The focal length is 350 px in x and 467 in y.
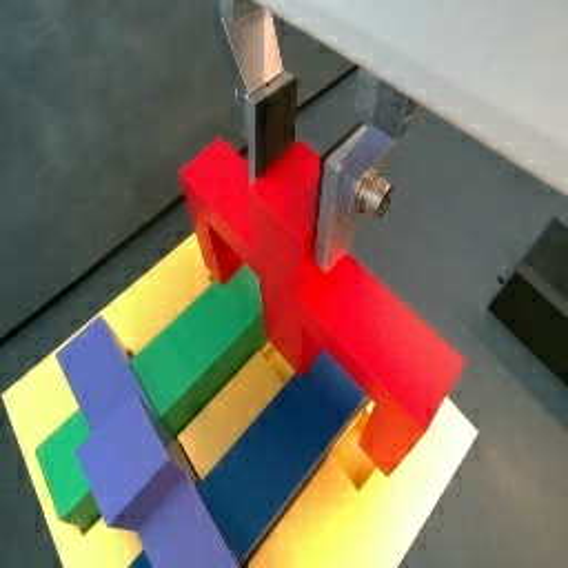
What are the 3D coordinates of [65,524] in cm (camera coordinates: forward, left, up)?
(20.6, 12.7, -10.7)

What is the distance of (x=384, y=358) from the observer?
148mm

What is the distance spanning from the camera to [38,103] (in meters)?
0.301

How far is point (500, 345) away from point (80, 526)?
34.1 cm

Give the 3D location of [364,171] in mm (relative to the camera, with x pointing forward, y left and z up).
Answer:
(110, -28, 27)

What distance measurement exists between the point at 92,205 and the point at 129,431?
9.21 inches

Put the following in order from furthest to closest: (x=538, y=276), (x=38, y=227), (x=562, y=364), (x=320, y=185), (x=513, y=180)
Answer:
(x=513, y=180) > (x=538, y=276) > (x=38, y=227) > (x=562, y=364) > (x=320, y=185)

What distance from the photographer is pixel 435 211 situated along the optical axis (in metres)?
0.373

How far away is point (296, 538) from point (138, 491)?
10.1cm

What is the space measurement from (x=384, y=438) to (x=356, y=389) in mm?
43

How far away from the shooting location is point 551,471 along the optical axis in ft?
0.874

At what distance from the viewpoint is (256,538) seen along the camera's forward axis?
0.590 ft

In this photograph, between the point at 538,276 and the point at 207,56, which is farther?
the point at 207,56

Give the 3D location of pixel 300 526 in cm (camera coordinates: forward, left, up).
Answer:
(20.5, -1.4, -10.7)

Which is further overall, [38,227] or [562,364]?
[38,227]

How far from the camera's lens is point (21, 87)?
29.4 cm

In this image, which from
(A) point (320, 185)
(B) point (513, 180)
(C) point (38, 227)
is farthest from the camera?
(B) point (513, 180)

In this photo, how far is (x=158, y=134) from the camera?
0.352m

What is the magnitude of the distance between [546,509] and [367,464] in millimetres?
140

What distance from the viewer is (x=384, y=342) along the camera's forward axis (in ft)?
0.496

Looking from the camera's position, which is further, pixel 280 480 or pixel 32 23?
pixel 32 23

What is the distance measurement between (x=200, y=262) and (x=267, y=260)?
12.6 centimetres

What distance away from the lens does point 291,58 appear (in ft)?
1.374
